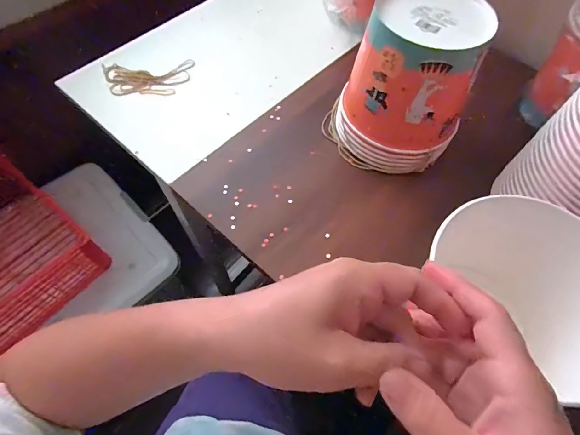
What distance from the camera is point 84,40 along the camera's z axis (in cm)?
83.8

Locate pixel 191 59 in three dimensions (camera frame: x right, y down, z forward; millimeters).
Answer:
(-168, -271, 601)

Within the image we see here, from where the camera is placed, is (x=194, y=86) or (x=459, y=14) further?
(x=194, y=86)

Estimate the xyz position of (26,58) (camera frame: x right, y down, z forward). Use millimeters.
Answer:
(-518, -314, 701)

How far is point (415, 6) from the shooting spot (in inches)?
15.13

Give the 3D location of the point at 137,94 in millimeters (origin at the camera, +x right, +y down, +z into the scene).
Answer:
(-238, -194, 554)

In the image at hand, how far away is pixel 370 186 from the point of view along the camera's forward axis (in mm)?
480

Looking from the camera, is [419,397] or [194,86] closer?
[419,397]

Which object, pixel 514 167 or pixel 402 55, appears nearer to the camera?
pixel 402 55

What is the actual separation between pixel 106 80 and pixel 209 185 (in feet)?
0.903

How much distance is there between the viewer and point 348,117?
471 mm

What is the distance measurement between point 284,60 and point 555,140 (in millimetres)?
411

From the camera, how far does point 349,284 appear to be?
17.7 cm

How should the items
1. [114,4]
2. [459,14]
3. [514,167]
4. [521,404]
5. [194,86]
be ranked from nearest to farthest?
[521,404] → [459,14] → [514,167] → [194,86] → [114,4]

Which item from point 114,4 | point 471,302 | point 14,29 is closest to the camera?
point 471,302

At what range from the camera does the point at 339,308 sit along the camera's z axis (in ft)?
0.575

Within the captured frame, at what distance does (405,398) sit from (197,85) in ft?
1.774

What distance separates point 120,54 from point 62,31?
0.314m

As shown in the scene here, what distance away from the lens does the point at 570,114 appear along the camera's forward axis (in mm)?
363

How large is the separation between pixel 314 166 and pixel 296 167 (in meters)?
0.025

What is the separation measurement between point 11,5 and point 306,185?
25.75 inches

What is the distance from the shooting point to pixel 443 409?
16.1cm

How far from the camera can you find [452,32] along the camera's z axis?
0.366 metres
